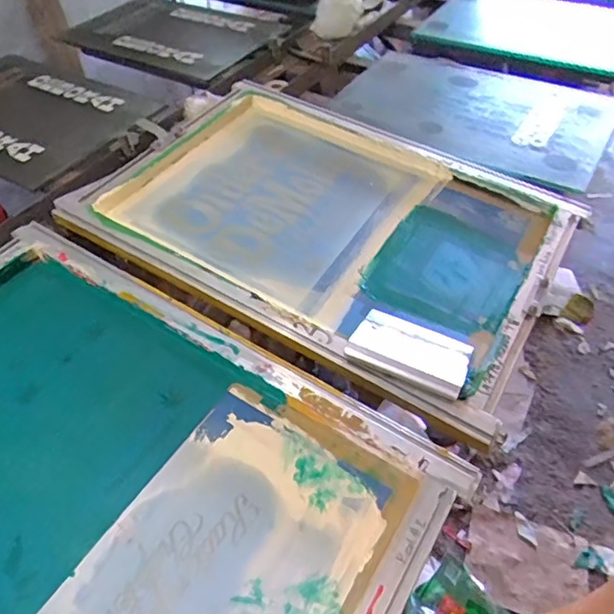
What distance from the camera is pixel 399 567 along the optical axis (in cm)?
54.4

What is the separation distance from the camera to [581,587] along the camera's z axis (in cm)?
142.0

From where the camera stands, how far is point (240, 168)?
3.365ft

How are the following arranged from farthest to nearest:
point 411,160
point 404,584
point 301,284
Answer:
point 411,160
point 301,284
point 404,584

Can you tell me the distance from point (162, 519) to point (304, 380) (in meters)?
0.23

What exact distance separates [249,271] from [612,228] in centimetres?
229.0

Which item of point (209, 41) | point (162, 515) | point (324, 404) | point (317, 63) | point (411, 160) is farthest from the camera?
point (209, 41)

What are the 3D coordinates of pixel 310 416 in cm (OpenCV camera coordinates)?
(0.5, 13.7, 67.1)

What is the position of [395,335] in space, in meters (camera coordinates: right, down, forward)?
(0.124, 0.040, 0.750)

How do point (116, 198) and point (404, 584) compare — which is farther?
point (116, 198)

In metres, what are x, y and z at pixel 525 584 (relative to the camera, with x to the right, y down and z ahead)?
(0.578, 0.734, 1.429)

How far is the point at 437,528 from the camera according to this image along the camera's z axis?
1.880 feet

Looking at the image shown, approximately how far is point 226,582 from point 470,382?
383mm

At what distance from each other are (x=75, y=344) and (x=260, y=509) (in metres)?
0.35

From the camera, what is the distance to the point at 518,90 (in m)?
1.25

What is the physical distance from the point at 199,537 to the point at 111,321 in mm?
327

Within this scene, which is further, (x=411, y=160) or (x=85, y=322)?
(x=411, y=160)

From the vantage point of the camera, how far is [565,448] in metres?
1.71

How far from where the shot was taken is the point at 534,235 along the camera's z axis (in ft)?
3.04

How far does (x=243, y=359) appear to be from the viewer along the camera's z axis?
70.4 centimetres

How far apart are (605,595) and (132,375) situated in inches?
22.22

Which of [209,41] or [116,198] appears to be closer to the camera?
[116,198]

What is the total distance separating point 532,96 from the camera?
1.24m
